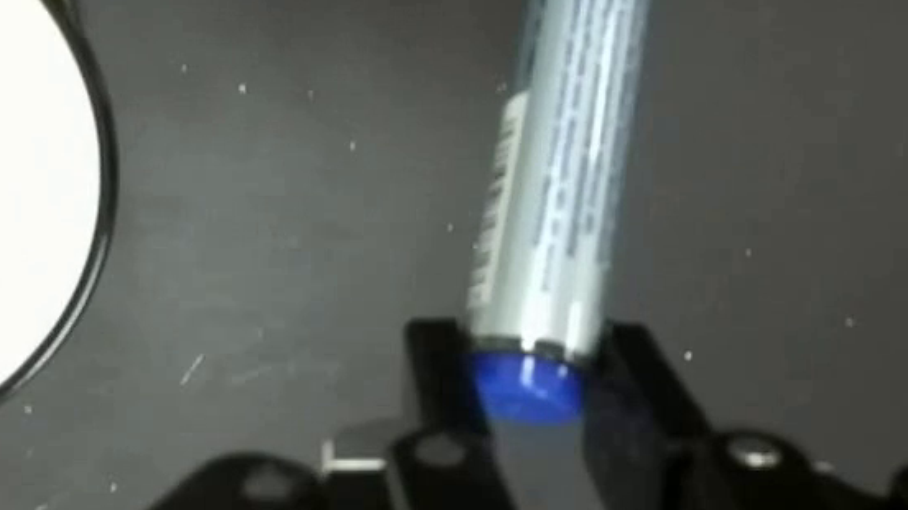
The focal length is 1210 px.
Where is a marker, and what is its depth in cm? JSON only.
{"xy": [542, 259], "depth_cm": 16.2}
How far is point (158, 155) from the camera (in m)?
0.27
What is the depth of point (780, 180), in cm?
30.1
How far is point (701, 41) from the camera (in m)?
0.28
